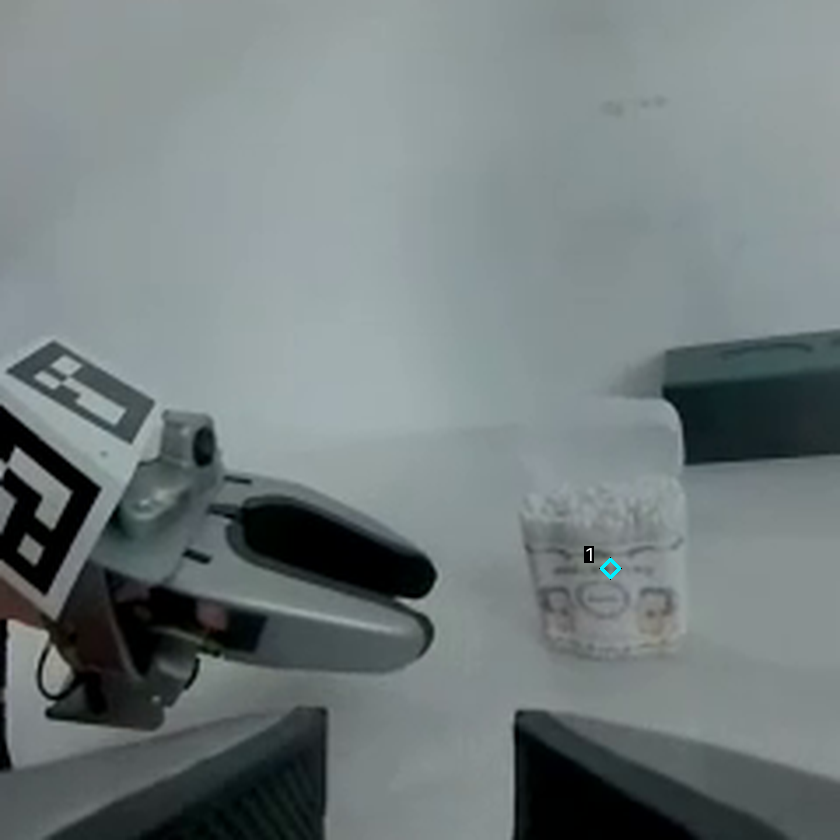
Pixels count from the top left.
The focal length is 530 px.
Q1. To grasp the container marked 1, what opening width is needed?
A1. About 0.069m, judging by the image.

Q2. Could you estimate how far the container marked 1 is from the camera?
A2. Maybe 0.207m.

